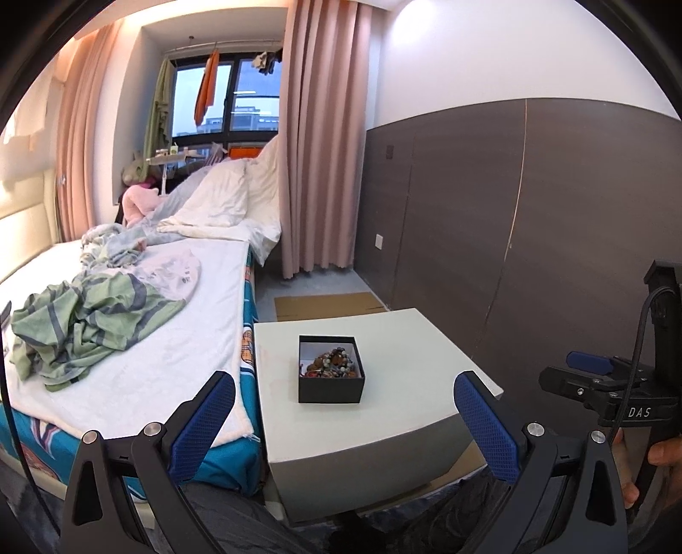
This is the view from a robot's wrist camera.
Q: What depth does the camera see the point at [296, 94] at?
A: 1373 millimetres
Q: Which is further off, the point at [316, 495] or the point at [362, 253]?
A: The point at [362, 253]
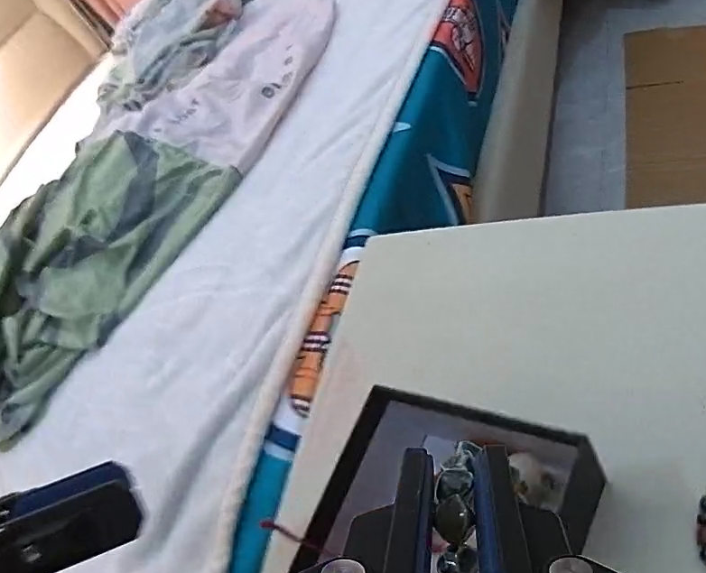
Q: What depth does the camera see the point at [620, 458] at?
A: 229 millimetres
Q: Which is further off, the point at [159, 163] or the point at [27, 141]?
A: The point at [27, 141]
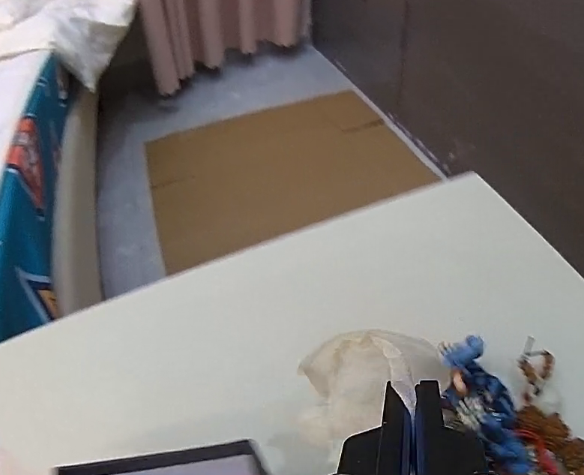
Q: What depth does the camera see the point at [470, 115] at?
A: 939 millimetres
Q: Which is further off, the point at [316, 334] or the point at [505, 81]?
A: The point at [505, 81]
